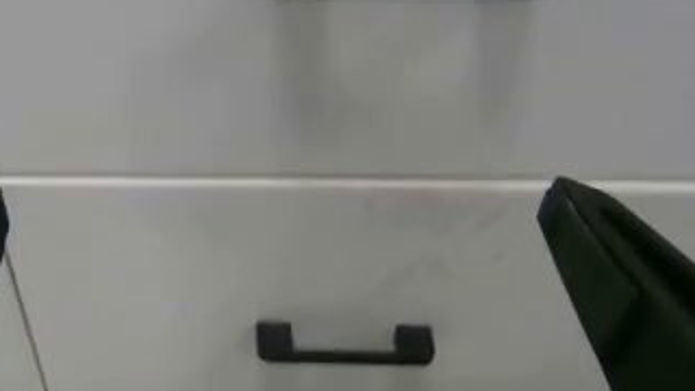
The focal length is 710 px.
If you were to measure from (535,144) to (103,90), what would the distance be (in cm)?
20.7

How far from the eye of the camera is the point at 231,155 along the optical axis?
34.2 centimetres

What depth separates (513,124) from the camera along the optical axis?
1.166ft

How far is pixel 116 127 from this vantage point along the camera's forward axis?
324mm

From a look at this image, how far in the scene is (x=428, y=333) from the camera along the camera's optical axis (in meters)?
0.429

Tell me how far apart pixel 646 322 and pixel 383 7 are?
0.227 m

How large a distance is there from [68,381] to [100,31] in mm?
241

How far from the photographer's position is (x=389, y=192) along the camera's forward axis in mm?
368

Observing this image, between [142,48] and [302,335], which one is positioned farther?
[302,335]

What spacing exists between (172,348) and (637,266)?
35.3 centimetres

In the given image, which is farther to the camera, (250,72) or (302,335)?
(302,335)

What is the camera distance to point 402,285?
41.0 centimetres

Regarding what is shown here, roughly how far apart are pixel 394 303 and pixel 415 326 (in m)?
0.024

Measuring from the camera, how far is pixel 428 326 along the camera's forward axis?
43.1 cm

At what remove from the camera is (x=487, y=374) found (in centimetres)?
46.9

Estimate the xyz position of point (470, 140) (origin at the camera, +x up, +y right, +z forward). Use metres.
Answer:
(0.026, 0.057, 0.357)

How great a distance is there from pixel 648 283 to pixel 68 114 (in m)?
0.275

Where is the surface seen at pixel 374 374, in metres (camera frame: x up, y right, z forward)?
(-0.115, 0.016, 0.457)

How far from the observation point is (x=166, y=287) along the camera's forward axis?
388 millimetres

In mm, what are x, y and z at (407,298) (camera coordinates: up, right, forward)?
(-60, 33, 416)
